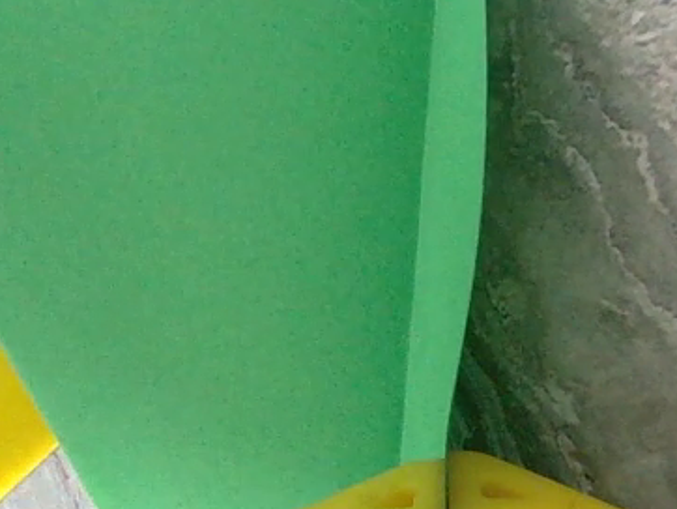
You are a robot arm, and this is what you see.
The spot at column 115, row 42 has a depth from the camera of 0.10 metres.
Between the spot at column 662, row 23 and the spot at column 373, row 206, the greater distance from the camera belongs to the spot at column 373, row 206.
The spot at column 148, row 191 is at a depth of 0.11 metres.
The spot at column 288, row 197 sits 0.10 metres from the camera.
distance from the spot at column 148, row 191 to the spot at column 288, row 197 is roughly 0.02 metres
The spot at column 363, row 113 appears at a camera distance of 0.10 metres.
